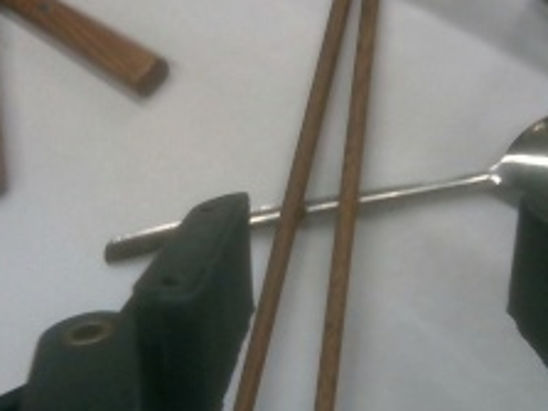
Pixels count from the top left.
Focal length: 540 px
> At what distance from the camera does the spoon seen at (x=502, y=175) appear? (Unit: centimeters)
around 16.8 centimetres
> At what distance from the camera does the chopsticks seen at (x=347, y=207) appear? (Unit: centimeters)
around 17.3 centimetres
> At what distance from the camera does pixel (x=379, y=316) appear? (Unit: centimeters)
around 16.2 centimetres
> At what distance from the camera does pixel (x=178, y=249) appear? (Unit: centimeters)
around 8.2 centimetres
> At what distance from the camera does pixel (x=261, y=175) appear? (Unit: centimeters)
around 18.8 centimetres
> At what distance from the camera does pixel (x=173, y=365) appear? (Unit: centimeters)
around 7.1 centimetres
